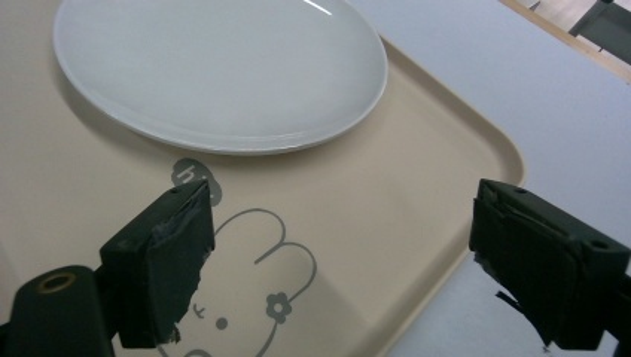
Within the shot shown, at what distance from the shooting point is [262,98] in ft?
0.678

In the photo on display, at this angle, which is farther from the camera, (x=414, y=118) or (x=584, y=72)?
(x=584, y=72)

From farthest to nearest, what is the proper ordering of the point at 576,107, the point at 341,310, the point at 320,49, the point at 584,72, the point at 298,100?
the point at 584,72 > the point at 576,107 > the point at 320,49 > the point at 298,100 > the point at 341,310

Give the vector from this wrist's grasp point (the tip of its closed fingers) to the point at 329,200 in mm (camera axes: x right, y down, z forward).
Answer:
(-1, 5, 62)

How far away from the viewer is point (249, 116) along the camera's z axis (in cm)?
19.6

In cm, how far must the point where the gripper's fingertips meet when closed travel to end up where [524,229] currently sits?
5.5

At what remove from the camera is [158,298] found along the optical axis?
0.215 feet

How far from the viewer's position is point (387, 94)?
235 mm

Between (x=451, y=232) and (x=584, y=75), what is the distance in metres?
0.290

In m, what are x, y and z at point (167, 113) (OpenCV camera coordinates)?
(-0.084, -0.037, 0.185)

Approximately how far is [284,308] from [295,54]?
0.179m

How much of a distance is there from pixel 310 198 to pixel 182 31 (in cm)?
15.6

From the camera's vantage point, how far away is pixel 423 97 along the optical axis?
0.791 ft

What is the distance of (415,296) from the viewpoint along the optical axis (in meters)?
0.154

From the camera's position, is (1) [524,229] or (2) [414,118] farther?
(2) [414,118]

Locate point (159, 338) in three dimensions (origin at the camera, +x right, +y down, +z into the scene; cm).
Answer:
(-3.2, 3.3, 6.6)

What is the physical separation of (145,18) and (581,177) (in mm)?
335

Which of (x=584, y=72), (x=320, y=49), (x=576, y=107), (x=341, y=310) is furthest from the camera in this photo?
(x=584, y=72)

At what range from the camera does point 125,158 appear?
0.164 m

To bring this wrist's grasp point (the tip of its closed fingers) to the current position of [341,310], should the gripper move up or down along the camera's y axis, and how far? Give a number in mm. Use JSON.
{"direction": "down", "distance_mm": 52}

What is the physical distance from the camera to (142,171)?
16.2 cm

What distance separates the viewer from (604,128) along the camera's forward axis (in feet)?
0.941

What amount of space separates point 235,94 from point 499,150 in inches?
7.15

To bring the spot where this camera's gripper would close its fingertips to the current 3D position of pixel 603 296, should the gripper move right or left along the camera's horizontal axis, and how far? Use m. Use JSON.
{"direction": "right", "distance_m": 0.048}

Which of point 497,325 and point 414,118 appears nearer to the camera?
point 497,325

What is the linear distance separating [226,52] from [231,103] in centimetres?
5.0

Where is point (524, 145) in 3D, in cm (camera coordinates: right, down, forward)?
(16.0, -2.5, 24.5)
